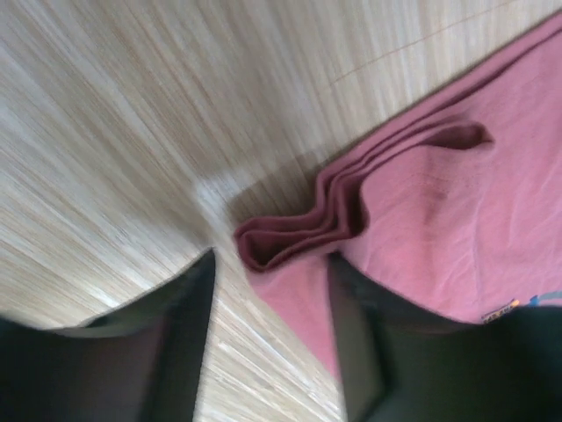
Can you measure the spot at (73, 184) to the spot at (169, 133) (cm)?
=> 3.8 centimetres
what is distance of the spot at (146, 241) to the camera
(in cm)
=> 14.3 centimetres
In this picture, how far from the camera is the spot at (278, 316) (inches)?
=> 8.1 inches
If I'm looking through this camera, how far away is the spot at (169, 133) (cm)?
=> 11.9 centimetres
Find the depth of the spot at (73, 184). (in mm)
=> 119 millimetres
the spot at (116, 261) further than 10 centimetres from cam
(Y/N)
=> Y
